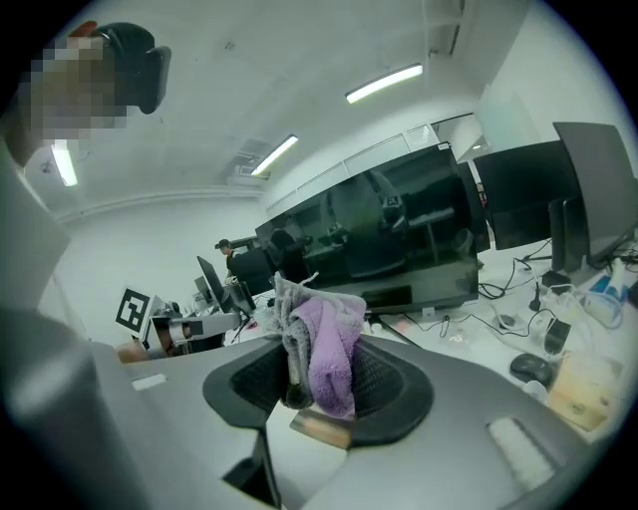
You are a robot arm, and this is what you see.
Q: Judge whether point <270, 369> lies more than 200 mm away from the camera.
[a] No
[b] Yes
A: a
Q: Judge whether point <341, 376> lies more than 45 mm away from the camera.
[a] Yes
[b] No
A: a
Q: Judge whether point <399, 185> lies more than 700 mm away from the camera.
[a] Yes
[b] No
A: b
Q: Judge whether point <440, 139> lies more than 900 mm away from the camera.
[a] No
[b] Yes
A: b
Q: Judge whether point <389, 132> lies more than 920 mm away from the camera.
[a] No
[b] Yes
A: b
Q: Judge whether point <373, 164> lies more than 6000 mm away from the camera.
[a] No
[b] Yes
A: a
